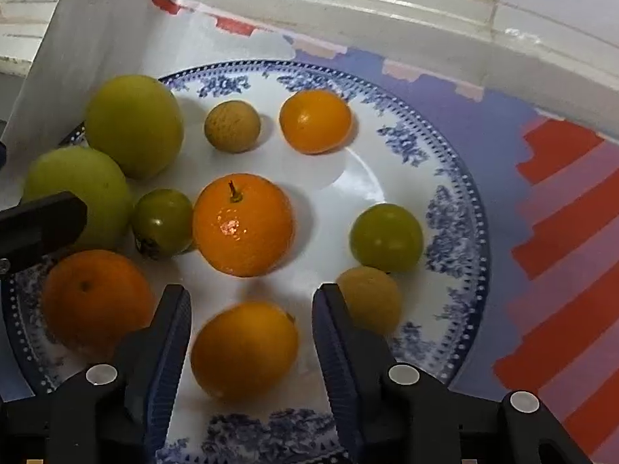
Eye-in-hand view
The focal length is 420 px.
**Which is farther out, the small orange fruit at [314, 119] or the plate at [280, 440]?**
The small orange fruit.

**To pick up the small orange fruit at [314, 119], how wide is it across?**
Approximately 3 centimetres.

